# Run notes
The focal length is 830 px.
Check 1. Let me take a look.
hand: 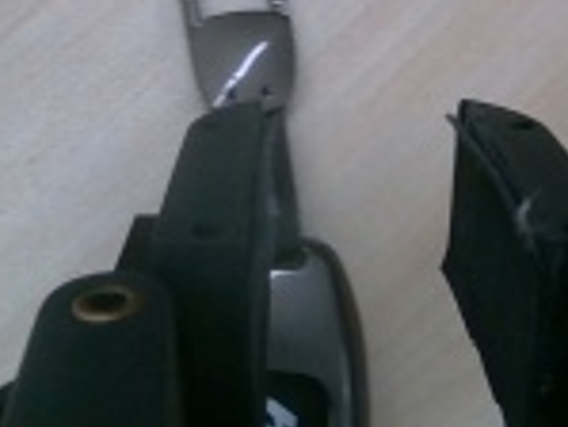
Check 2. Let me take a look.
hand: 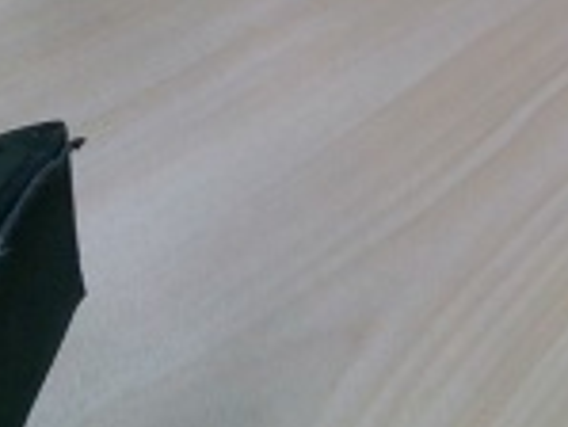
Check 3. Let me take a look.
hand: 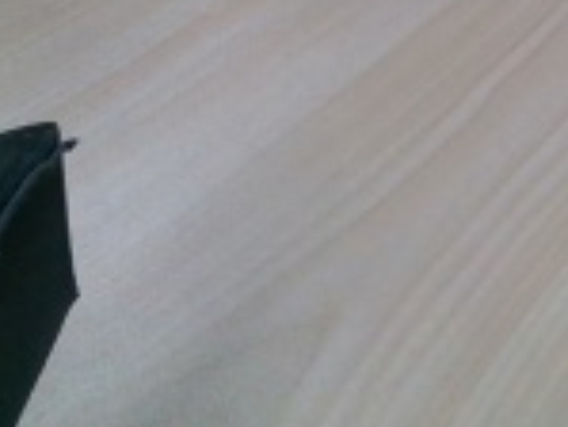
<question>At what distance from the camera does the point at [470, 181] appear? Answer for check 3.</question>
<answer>8.0 inches</answer>
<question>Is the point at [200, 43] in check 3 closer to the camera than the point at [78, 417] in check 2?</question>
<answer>no</answer>
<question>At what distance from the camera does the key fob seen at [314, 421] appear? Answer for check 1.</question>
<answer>5.8 inches</answer>
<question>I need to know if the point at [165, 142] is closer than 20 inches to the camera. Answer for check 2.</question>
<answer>yes</answer>
